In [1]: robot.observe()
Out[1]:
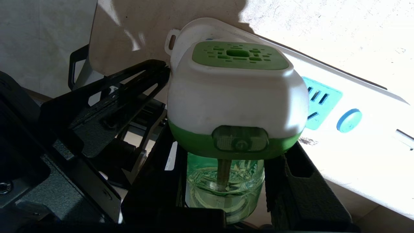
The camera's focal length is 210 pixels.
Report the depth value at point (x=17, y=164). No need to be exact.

Approximately 4 inches.

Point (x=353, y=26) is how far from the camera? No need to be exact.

Approximately 6 inches.

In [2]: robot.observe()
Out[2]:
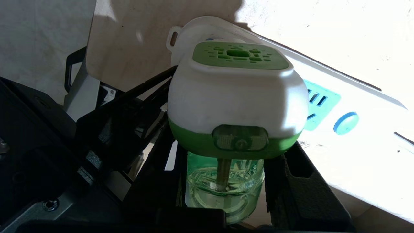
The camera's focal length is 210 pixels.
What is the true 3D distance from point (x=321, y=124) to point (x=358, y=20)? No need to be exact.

Approximately 3 inches.

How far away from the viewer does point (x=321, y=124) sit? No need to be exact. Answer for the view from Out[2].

Approximately 6 inches.

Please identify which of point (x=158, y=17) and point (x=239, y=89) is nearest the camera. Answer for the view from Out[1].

Point (x=239, y=89).

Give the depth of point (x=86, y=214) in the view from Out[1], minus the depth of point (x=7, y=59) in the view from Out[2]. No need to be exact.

-35 inches.

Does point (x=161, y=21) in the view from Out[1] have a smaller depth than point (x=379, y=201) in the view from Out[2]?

Yes.

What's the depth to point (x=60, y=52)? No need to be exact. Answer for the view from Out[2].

Approximately 38 inches.

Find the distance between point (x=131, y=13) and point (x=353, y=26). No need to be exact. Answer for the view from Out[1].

Approximately 6 inches.

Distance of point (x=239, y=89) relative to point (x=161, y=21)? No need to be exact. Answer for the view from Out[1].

Approximately 4 inches.

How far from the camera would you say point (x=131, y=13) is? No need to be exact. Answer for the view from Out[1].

Approximately 6 inches.

